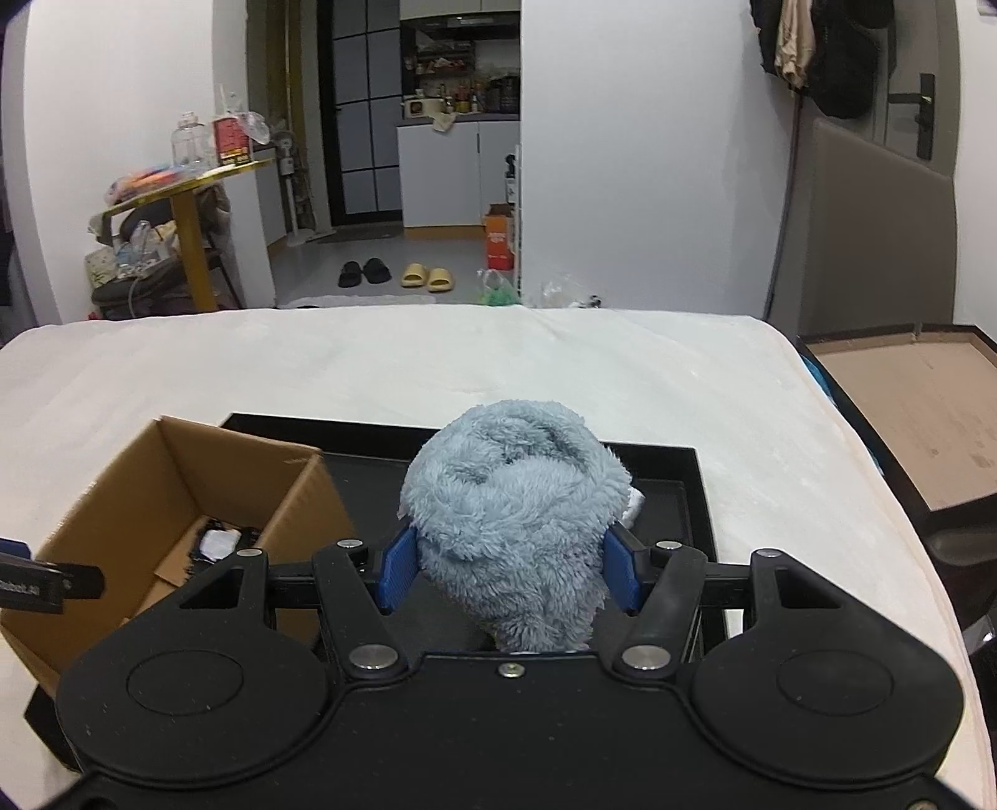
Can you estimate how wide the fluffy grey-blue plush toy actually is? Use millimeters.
Around 73 mm, I'd say.
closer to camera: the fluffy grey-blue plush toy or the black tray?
the fluffy grey-blue plush toy
